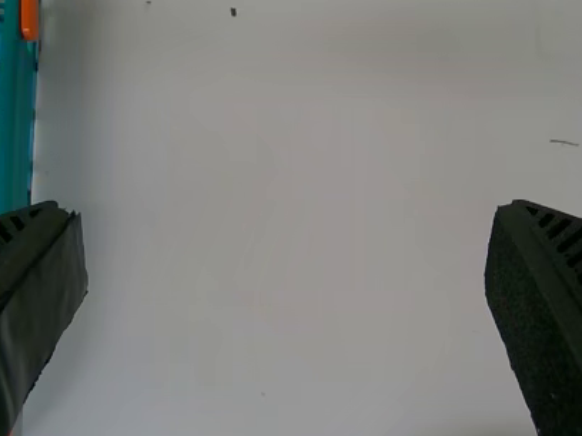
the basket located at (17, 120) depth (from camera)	12.4 inches
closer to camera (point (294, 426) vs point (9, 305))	point (9, 305)
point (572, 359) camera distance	3.0 inches
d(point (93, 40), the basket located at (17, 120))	3.5 inches
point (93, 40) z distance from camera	14.7 inches
